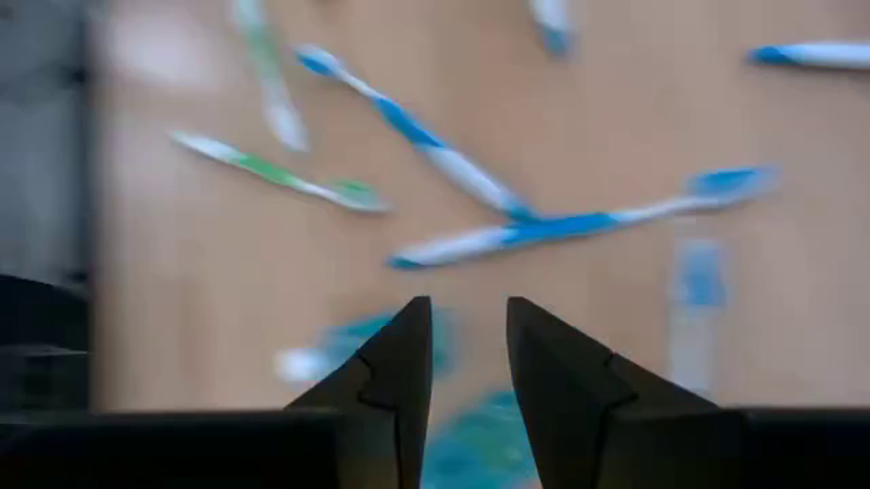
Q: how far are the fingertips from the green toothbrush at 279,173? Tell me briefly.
The straight-line distance between the gripper tips and the green toothbrush at 279,173 is 20.9 centimetres.
